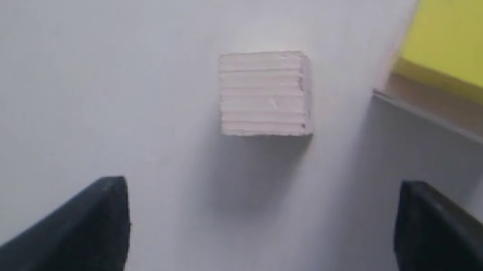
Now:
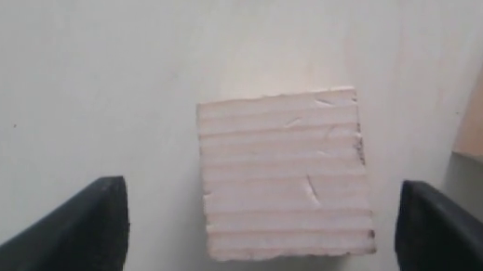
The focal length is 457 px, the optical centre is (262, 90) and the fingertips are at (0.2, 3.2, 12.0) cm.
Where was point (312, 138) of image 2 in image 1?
[277, 76]
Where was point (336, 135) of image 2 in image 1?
[289, 75]
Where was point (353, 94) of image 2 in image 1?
[299, 53]
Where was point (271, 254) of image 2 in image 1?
[252, 133]
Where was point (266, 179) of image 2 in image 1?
[252, 95]
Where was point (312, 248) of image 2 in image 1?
[272, 131]
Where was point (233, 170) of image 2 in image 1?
[235, 90]
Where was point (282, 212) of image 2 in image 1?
[259, 112]
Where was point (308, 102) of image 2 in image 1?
[276, 56]
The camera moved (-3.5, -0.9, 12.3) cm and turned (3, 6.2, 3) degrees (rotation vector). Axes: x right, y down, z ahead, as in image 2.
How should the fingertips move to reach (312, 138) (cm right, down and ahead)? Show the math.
Same point in image 1: (277, 76)
Lens distortion: small
With the camera's turn undone = (277, 76) rotated by (-3, -6.2, -3) degrees = (227, 100)
Shift in x = 227 − 312 = -85 px
Pixels from centre = 227 − 262 = -35 px
Depth = (focal length × move right − pixels from centre × move ahead) / shift = (457 × (-3.5) − (-35) × 12.3) / (-85) = (-1599.5 − (-430.5)) / (-85) = -1169 / (-85) = 13.8 cm
Right of the camera = (x − centre x) × depth / focal length = (312 − 262) × 13.8 / 457 = 1.5 cm
Down from the camera = (y − centre y) × depth / focal length = (138 − 90) × 13.8 / 457 = 1.4 cm
Offset = (right, down, depth) − fingertips = (1.5, 1.4, 13.8) − (0.2, 3.2, 12.0) = (1.3, -1.8, 1.8) cm
Would closing now pinch that exact spot? no
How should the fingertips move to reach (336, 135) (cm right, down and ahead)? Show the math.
Same point in image 1: (289, 75)
Lens distortion: small
With the camera's turn undone = (289, 75) rotated by (-3, -6.2, -3) degrees = (239, 99)
Shift in x = 239 − 336 = -97 px
Pixels from centre = 239 − 262 = -23 px
Depth = (focal length × move right − pixels from centre × move ahead) / shift = (457 × (-3.5) − (-23) × 12.3) / (-97) = (-1599.5 − (-282.9)) / (-97) = -1316.6 / (-97) = 13.6 cm
Right of the camera = (x − centre x) × depth / focal length = (336 − 262) × 13.6 / 457 = 2.2 cm
Down from the camera = (y − centre y) × depth / focal length = (135 − 90) × 13.6 / 457 = 1.3 cm
Offset = (right, down, depth) − fingertips = (2.2, 1.3, 13.6) − (0.2, 3.2, 12.0) = (2.0, -1.9, 1.6) cm
Would closing now pinch that exact spot? no
